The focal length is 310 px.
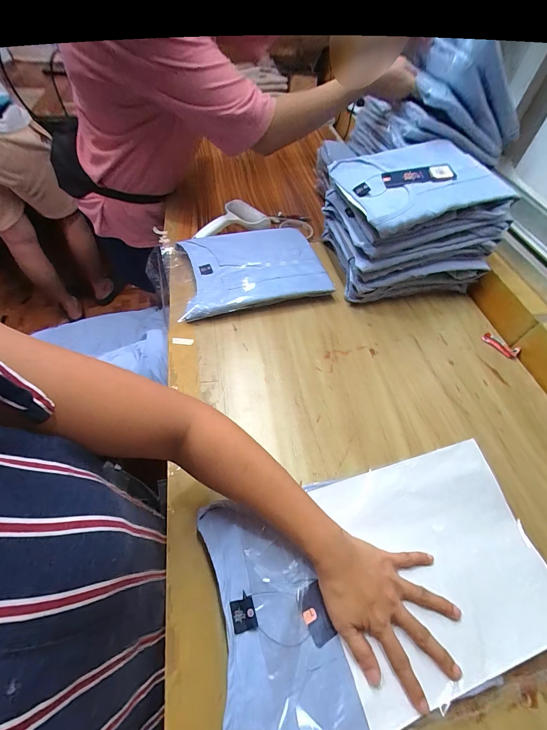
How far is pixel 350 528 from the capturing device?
0.352m

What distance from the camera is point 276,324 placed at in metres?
0.552

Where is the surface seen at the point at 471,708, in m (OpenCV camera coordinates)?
(0.180, 0.314, 0.279)

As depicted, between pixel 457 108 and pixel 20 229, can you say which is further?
pixel 20 229

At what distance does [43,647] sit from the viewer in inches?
5.92

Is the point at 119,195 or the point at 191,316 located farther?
the point at 119,195

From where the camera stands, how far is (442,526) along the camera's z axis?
14.25 inches

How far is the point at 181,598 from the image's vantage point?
0.324 meters

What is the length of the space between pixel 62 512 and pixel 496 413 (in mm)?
564

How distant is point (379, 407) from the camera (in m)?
0.470

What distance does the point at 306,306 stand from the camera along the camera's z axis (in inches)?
23.13

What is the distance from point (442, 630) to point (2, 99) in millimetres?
1631

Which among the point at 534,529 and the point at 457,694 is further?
the point at 534,529

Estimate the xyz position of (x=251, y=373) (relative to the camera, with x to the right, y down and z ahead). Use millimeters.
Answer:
(-36, 13, 492)

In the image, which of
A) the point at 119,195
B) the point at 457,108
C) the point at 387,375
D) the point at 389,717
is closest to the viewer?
the point at 389,717

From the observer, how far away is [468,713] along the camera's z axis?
0.277 m

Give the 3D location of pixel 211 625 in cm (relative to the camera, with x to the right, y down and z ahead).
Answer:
(-6.3, 26.5, 31.1)

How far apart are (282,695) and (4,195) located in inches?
65.23

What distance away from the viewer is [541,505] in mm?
397

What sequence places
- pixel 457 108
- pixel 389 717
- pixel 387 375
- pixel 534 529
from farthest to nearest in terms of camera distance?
pixel 457 108
pixel 387 375
pixel 534 529
pixel 389 717

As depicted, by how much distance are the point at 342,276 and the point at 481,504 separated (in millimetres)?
498

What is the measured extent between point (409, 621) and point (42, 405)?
368 mm

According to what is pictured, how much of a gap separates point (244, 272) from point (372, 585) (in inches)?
19.68
